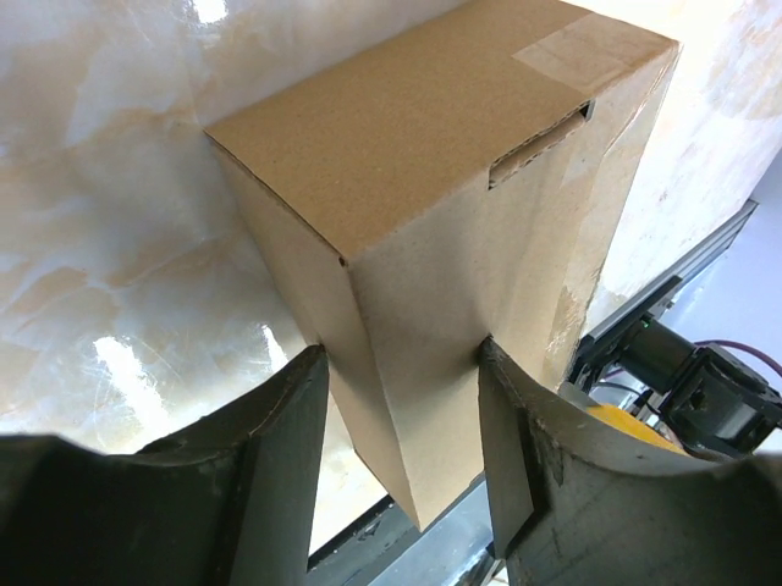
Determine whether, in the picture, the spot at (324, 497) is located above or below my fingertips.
below
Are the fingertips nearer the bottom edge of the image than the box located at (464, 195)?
yes
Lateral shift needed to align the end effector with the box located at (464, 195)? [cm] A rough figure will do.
1 cm to the right
